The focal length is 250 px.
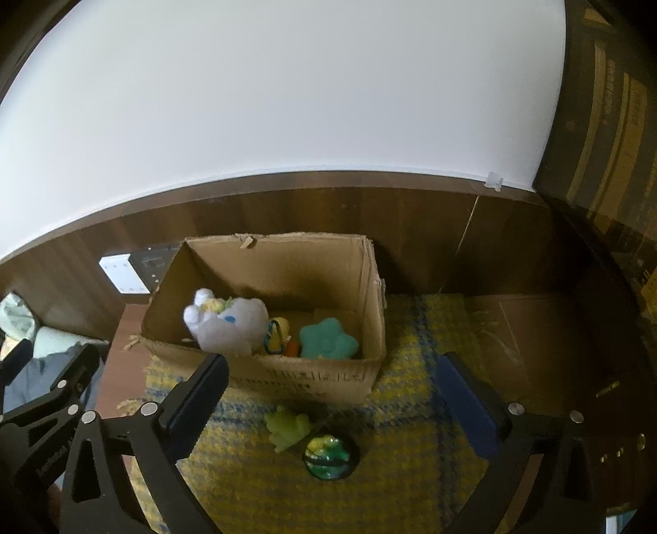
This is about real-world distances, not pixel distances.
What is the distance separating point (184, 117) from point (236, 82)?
0.08 meters

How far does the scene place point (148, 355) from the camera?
348mm

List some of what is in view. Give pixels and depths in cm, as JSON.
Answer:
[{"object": "lime-green soft frog-like toy", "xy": [288, 427], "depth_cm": 24.2}]

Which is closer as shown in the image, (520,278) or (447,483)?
(447,483)

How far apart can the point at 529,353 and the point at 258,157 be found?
1.700 ft

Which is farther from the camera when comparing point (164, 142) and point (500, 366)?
point (500, 366)

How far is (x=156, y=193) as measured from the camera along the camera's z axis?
0.28 m

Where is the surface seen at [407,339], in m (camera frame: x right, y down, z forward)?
(0.115, 0.086, 0.353)

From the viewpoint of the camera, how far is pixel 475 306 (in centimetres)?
39.3

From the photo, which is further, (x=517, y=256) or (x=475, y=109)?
(x=517, y=256)

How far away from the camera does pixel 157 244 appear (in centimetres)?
29.4

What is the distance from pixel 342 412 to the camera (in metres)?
0.29

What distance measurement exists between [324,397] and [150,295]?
1.184 ft

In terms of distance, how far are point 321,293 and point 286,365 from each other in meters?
0.17

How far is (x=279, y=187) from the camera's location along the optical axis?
0.857 feet

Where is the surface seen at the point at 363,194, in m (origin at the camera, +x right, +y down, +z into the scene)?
(0.038, -0.097, 0.265)

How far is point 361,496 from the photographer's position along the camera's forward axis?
211mm

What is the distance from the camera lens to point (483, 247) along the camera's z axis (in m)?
0.32
